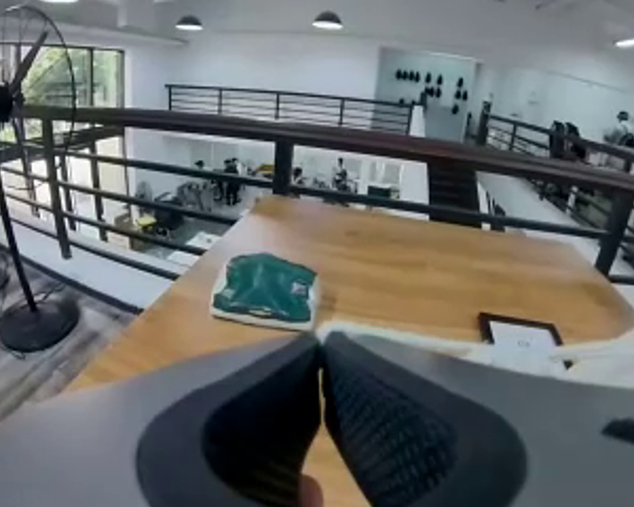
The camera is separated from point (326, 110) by 613.4 centimetres.
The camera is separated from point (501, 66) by 498.4 centimetres.
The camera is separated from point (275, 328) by 49.9 centimetres.
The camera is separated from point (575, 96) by 479.7 centimetres.
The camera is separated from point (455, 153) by 92.0 centimetres.
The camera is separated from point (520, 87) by 514.6 centimetres.
